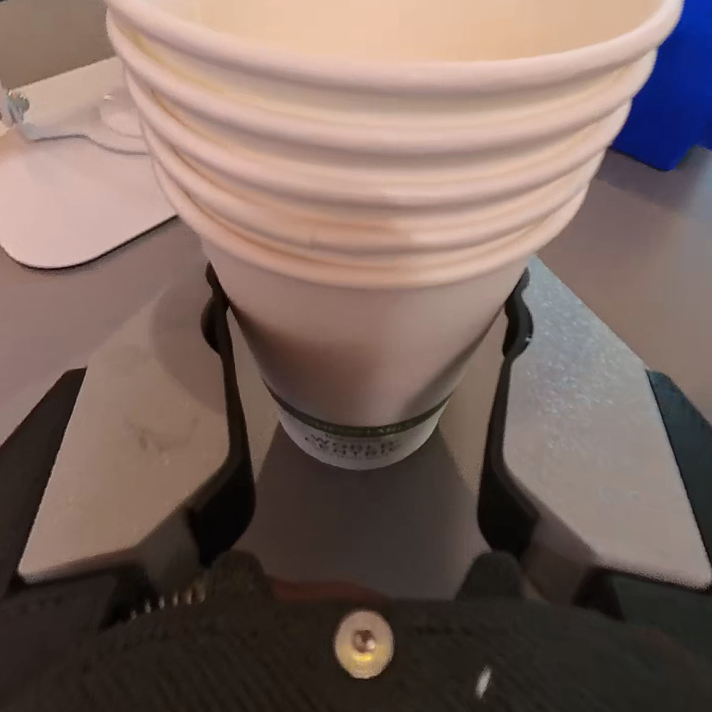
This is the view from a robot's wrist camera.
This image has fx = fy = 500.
How much distance separates the camera from the surface at <240, 13>?
(1) 137 millimetres
(2) 98 millimetres
2
Let me know the depth of the surface at <589, 299>.
(1) 242 millimetres
(2) 27 millimetres
(3) 56 millimetres
(4) 117 millimetres
1
I'd like the distance from the camera to the surface at <421, 288>.
(1) 75 millimetres
(2) 39 millimetres
1
Distance of the surface at <503, 449> from the lens?
(1) 76 millimetres
(2) 150 millimetres
1
Roughly how far is the surface at <589, 299> from the surface at <421, 288> in the actual scene?
(1) 198 millimetres
(2) 120 millimetres
1
What is the depth value of the surface at <670, 252>?
(1) 491 millimetres
(2) 262 millimetres
(3) 75 millimetres
(4) 140 millimetres
2
distance from camera to the surface at <164, 389>?
(1) 19 millimetres
(2) 87 millimetres
(3) 41 millimetres
2
Please estimate how far the surface at <240, 13> lies from the surface at <164, 389>.
(1) 47 millimetres
(2) 219 millimetres
(3) 78 millimetres
(4) 131 millimetres
3
